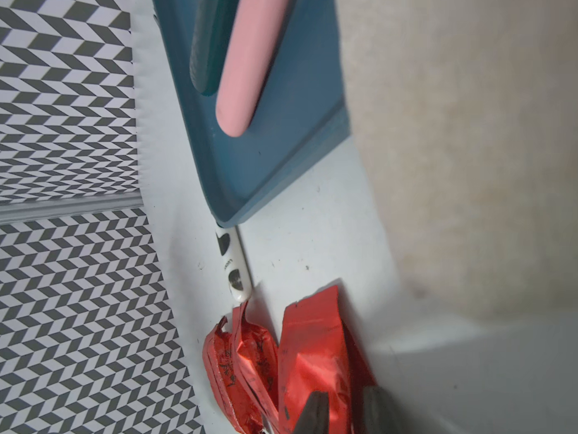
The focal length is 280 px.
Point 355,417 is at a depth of eighty-two millimetres.
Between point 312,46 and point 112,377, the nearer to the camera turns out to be point 312,46.
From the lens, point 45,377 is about six hundred forty millimetres away.
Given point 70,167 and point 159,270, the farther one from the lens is point 159,270.
